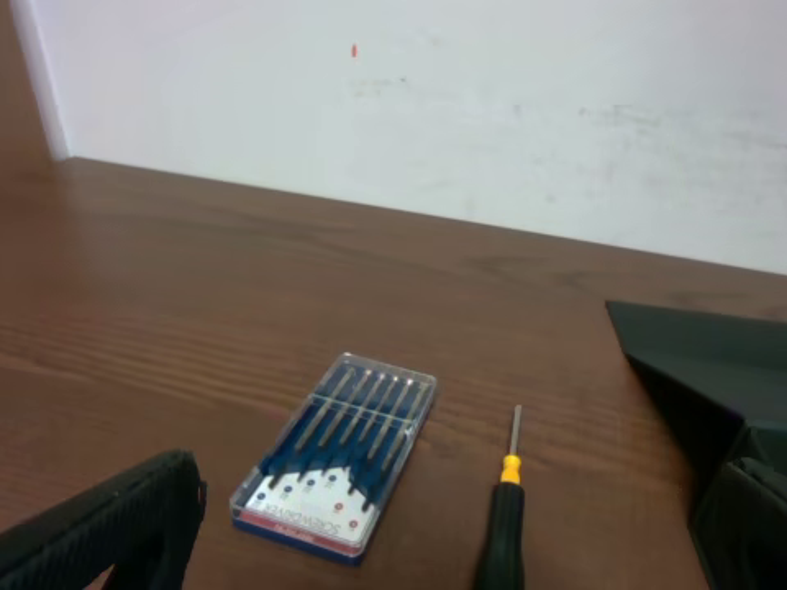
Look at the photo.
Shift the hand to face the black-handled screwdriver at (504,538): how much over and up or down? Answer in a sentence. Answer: Shift 2.1 cm to the right and 15.0 cm down.
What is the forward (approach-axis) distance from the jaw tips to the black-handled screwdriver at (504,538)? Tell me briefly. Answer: Something like 11.1 cm.
